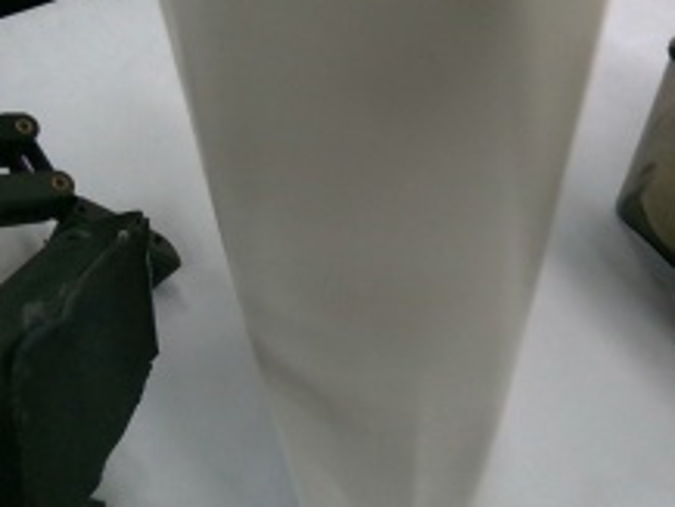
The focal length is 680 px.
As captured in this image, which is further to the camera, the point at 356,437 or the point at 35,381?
the point at 356,437

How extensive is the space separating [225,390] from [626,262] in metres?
0.148

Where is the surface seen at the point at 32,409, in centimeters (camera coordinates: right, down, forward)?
(-3.0, 1.5, 6.8)

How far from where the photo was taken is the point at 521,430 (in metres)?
0.210

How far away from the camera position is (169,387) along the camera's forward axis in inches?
8.93

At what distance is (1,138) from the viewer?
0.702ft

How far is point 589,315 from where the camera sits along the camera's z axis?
231 mm

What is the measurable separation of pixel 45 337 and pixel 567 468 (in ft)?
0.569

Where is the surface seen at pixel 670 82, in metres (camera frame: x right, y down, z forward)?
(0.101, -0.052, 0.198)

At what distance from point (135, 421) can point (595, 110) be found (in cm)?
22.2

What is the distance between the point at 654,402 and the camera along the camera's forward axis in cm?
21.1

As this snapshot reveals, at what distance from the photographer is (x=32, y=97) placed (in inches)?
12.50

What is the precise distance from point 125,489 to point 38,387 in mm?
155

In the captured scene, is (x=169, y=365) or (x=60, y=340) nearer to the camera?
(x=60, y=340)

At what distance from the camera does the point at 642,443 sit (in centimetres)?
20.4

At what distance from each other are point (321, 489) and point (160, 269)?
118 mm

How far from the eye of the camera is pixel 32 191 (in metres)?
0.212

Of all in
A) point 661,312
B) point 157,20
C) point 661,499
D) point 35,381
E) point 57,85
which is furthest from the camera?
point 157,20

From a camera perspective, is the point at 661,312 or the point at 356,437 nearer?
the point at 356,437

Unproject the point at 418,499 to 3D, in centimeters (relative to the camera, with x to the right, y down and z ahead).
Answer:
(1.7, 5.1, 14.3)

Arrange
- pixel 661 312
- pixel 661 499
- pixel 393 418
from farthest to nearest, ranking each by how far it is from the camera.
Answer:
pixel 661 312 → pixel 661 499 → pixel 393 418

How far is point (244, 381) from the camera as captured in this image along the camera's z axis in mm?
226
